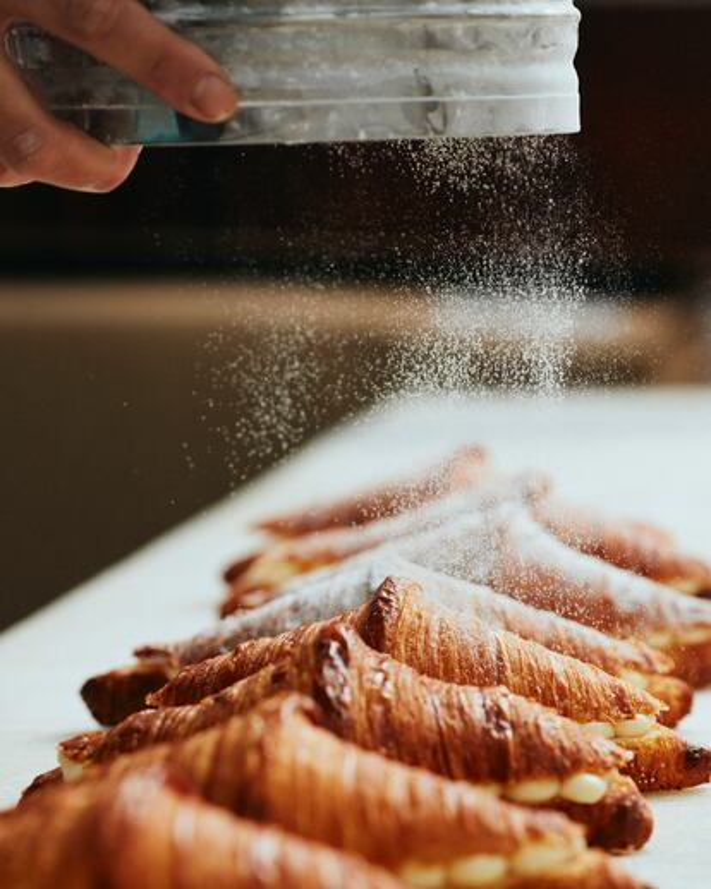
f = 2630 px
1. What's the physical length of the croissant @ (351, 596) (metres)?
roughly 0.160 m
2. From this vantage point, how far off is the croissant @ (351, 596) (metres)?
roughly 0.731 m
